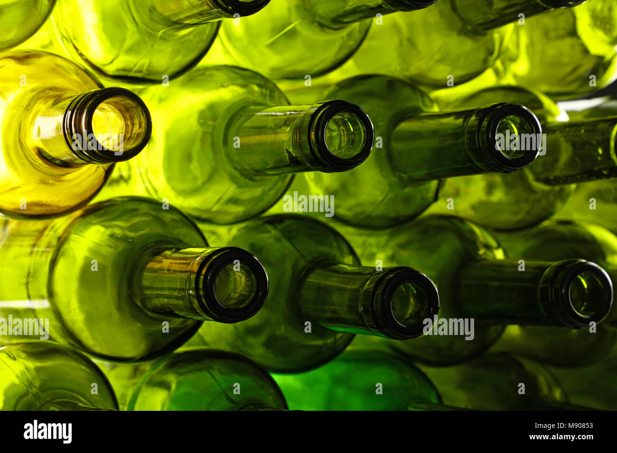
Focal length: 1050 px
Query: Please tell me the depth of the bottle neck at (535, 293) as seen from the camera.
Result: 46.9 cm
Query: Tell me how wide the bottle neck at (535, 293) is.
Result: 2.8 cm
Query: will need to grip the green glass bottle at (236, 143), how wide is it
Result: 6.8 cm
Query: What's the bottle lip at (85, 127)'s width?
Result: 2.8 cm
